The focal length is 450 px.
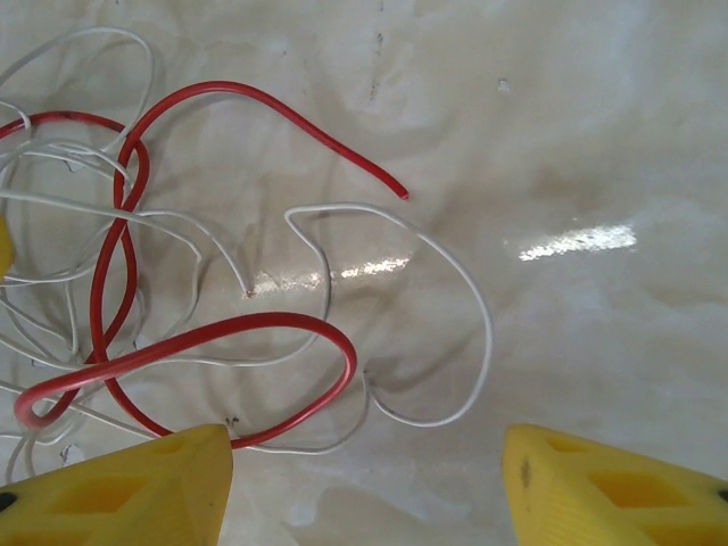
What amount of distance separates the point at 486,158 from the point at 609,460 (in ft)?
0.301

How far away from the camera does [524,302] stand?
136 mm

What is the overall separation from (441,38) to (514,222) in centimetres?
6.1

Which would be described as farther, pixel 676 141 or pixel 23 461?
pixel 23 461

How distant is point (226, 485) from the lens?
0.091 m

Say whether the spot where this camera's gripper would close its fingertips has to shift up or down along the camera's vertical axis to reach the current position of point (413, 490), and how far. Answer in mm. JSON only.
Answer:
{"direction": "down", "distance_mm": 34}

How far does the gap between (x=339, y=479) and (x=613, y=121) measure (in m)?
0.141

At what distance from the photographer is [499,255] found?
13.7 cm

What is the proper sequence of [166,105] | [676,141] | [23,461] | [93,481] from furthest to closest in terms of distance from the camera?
[23,461], [166,105], [676,141], [93,481]

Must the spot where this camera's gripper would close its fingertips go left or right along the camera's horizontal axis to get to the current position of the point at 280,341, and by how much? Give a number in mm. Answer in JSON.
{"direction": "left", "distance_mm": 29}

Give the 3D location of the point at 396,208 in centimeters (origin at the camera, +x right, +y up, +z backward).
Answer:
(1.0, 2.2, -14.3)

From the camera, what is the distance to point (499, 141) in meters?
0.136

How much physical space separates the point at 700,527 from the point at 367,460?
0.339ft

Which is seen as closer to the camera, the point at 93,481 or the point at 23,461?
the point at 93,481

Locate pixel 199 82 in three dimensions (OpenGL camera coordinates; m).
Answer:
(-0.056, 0.067, -0.151)

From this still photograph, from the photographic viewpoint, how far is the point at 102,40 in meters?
0.161

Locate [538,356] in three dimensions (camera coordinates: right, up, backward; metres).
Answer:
(0.053, -0.024, -0.136)

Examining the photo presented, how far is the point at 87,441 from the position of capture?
0.170 metres

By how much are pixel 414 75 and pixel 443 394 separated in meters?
0.101

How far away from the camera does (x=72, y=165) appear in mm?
166

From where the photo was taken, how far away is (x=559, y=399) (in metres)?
0.135

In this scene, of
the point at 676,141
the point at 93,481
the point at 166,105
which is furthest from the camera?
the point at 166,105

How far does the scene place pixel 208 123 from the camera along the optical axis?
0.154 metres

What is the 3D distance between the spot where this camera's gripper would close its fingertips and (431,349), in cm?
5.5

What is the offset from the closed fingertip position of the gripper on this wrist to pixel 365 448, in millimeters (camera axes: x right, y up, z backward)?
(0, -21, -55)

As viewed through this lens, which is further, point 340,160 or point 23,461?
point 23,461

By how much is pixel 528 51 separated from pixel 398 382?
0.109 meters
